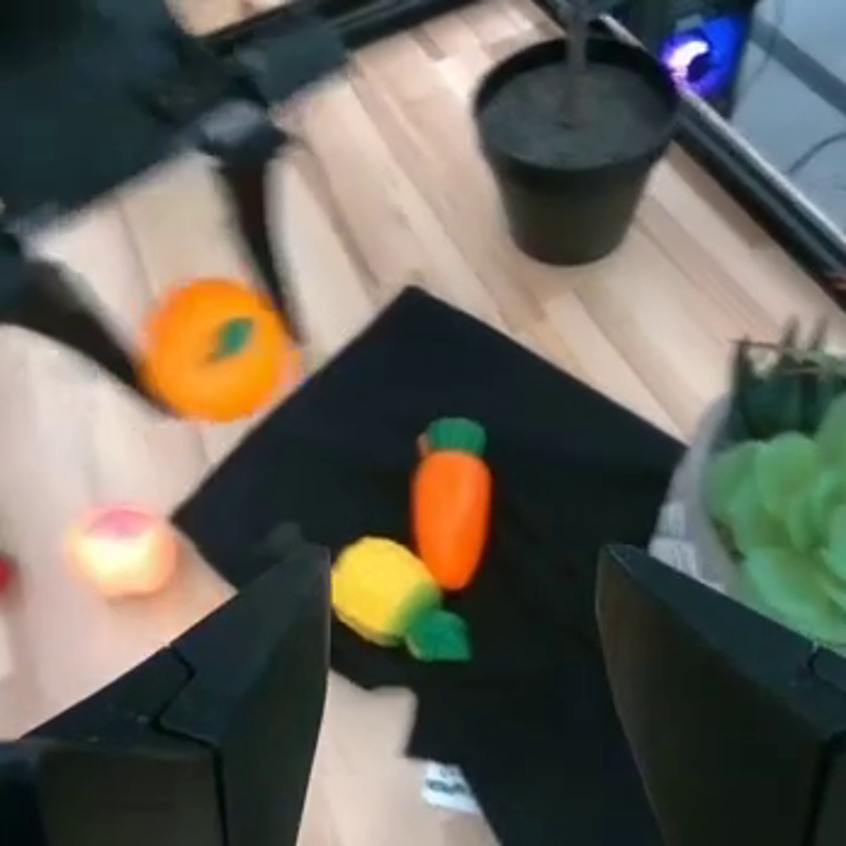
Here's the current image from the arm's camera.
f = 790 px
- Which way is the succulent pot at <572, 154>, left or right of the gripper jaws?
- right
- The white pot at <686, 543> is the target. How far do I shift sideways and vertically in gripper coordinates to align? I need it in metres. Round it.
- 0.10 metres to the right, 0.09 metres down
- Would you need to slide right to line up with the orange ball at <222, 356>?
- no
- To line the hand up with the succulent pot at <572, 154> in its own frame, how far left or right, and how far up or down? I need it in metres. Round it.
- 0.09 metres to the right, 0.05 metres up
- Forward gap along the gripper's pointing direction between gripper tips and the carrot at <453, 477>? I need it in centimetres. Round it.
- 29 centimetres
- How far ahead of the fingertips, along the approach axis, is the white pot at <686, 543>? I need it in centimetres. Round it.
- 17 centimetres
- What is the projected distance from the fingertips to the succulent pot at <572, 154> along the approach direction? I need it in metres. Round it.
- 0.40 metres
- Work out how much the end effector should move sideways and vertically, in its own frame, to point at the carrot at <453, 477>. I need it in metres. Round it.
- 0.02 metres to the right, 0.11 metres down
